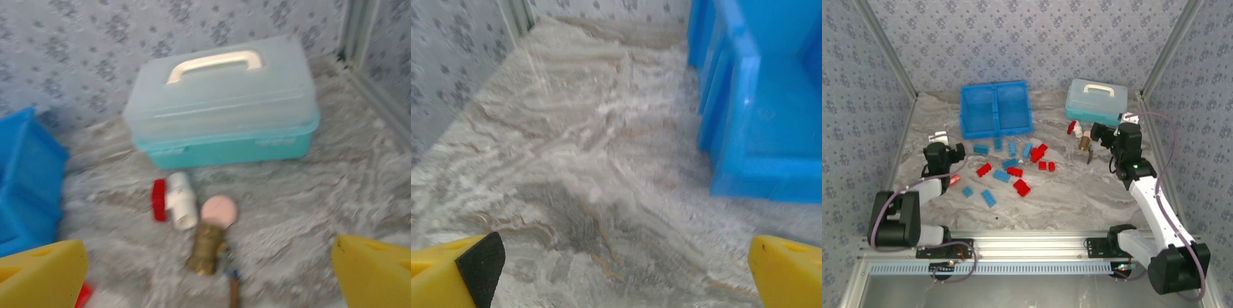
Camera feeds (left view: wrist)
Estimate the distance that separates the lidded box at <221, 109> and the surface at <340, 89>. No need to be exact.
I'd say 27 cm.
Estimate the distance that separates the surface at <193, 67> and the surface at <200, 270>. No need to be exact.
I'd say 28 cm.
Estimate the distance that separates the surface at <251, 228> and the surface at <51, 175>. No need to be exact.
I'd say 36 cm.
Estimate the distance that separates the surface at <173, 187> and the surface at <109, 134>. No need to be exact.
I'd say 24 cm.
Can you see whether the surface at <173, 187> or the surface at <340, 89> is farther from the camera?
The surface at <340, 89> is the farther one.
At what distance from the camera does the lidded box at <221, 109> appear? No need to be exact.
The camera is 31 cm from the lidded box at <221, 109>.
Give me the depth of the surface at <200, 270>. No need to be exact.
The camera is 29 cm from the surface at <200, 270>.
